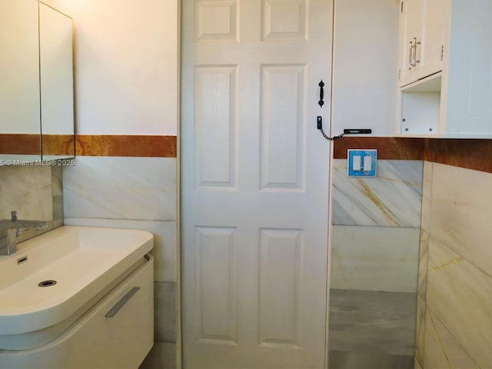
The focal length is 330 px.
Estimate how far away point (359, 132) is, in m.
1.561
